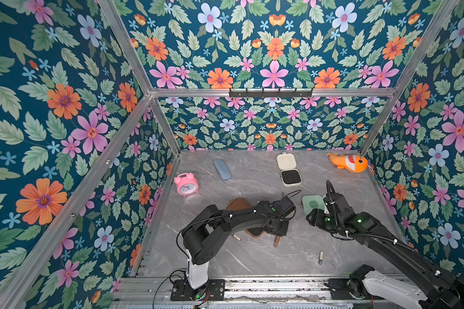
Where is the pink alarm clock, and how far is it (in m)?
(187, 184), 0.985 m
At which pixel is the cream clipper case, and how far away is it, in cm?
(290, 176), 109.8 cm
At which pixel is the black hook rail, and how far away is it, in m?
(247, 94), 0.938 m
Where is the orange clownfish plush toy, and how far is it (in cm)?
(352, 163), 105.5 cm
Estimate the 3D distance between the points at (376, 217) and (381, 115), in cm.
53.8
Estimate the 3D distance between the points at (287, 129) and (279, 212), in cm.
59.8
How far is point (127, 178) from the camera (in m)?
0.836
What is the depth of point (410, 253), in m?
0.470
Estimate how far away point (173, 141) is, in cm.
117.4
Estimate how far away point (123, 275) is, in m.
0.793
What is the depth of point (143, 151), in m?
0.943
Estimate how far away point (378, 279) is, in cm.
60.9
